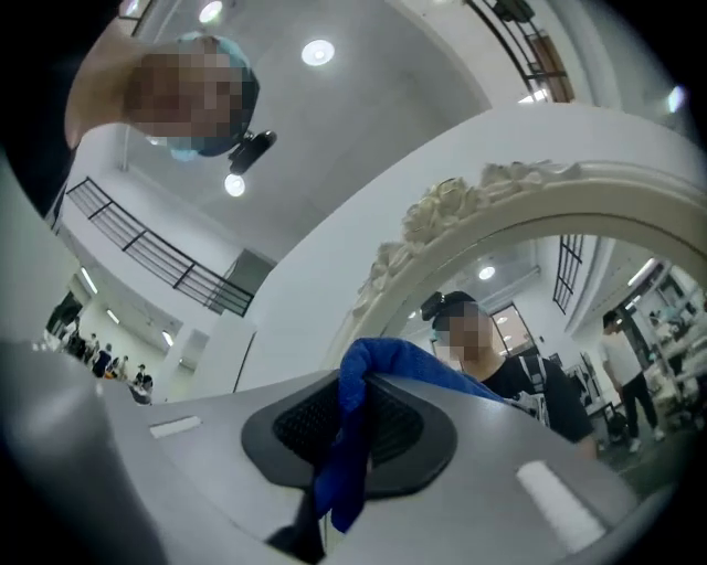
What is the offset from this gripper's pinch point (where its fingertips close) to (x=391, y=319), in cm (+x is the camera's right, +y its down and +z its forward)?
(5.7, -1.1, 10.2)

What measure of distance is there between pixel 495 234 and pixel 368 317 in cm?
17.9

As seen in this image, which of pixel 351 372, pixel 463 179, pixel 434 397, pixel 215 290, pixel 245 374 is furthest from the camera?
pixel 215 290

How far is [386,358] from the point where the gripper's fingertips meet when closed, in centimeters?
3.0

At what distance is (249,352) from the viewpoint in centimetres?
91.4

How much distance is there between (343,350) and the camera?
201 mm

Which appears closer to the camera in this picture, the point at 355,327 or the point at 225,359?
the point at 355,327

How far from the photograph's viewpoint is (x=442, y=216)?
0.561 feet

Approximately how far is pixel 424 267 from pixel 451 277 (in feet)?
0.151

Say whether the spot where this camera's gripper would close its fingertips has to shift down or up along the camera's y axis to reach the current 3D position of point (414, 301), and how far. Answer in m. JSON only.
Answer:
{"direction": "up", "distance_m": 0.033}

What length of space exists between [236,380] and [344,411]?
1.112m

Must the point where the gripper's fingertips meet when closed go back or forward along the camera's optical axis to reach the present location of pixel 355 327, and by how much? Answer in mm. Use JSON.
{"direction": "forward", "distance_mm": 101}

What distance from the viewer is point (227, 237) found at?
3.582 m

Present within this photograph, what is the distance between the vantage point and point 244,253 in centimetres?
387.5

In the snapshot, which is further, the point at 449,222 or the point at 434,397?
the point at 449,222

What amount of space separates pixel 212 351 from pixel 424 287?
1.200 m

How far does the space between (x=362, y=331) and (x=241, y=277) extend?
430.7 centimetres

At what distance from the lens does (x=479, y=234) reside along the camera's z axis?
0.516 feet

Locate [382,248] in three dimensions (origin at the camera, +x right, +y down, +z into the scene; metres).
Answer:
(0.039, -0.049, 0.213)

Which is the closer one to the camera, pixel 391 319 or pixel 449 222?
pixel 449 222

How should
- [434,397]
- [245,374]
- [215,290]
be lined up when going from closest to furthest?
[434,397] → [245,374] → [215,290]

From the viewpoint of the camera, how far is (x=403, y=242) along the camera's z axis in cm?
20.0

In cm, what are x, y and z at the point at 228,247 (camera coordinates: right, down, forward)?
(-314.9, -98.4, 361.6)

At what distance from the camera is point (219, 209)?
120.15 inches

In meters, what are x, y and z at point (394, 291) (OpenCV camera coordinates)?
(0.052, 0.007, 0.201)

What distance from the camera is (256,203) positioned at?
304.7 centimetres

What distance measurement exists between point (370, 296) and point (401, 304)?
41mm
